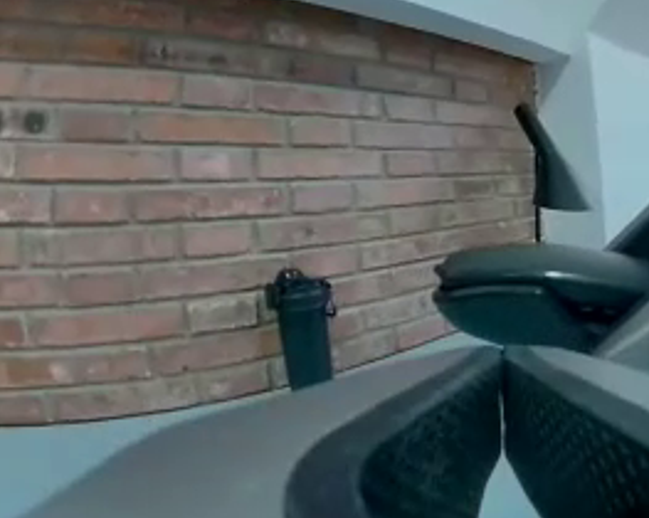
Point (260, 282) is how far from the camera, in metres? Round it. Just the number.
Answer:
0.67
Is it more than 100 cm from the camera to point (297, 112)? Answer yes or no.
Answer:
No
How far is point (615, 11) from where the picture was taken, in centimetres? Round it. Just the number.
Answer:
57
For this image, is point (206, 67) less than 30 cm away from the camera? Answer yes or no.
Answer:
No
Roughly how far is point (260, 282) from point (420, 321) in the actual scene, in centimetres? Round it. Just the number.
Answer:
33
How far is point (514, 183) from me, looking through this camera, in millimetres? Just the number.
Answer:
817
